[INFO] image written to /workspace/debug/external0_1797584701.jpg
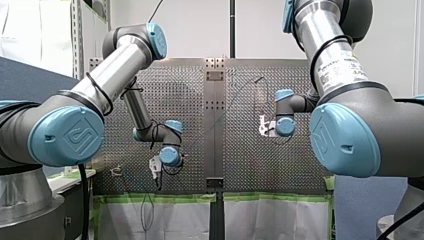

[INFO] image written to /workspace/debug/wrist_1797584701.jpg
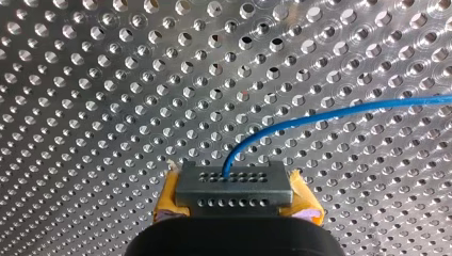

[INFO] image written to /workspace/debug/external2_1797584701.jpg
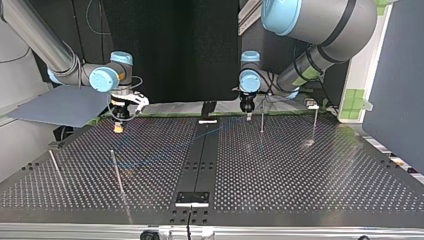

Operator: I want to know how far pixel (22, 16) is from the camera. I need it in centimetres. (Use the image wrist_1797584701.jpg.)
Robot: 21.6
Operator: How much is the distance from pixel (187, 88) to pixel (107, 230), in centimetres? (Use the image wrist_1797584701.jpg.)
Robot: 22.0
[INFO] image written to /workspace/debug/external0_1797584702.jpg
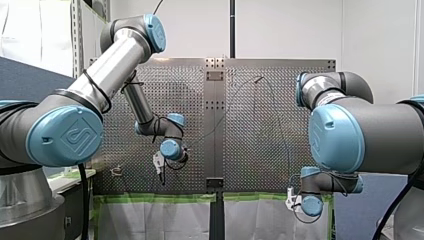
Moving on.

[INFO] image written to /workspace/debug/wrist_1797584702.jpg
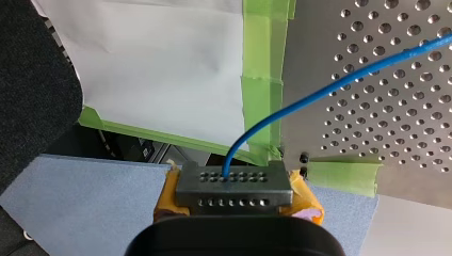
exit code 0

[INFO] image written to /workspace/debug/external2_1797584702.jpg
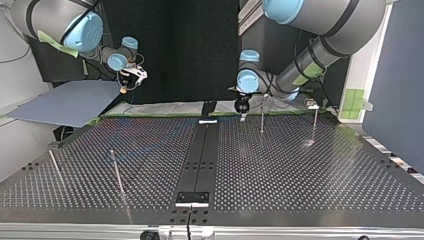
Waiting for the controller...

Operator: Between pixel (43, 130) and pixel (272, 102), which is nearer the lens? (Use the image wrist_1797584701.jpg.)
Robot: pixel (272, 102)
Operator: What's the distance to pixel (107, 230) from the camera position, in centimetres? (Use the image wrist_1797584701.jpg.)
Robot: 36.7
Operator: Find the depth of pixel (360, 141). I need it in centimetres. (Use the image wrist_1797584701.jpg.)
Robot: 24.6
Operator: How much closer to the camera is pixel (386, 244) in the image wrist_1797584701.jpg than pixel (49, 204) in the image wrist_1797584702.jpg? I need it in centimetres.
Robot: 24.1
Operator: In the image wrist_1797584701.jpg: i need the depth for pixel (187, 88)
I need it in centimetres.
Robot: 23.7
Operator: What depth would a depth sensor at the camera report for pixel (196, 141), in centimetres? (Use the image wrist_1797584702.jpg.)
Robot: 45.2
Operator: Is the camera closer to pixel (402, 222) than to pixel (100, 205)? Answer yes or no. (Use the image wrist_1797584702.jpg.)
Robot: yes
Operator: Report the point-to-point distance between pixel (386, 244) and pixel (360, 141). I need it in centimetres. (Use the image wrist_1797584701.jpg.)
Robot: 14.0
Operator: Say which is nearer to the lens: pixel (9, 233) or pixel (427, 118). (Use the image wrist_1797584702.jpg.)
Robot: pixel (427, 118)
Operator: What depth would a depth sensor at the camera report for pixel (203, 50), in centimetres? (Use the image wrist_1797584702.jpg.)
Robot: 32.2
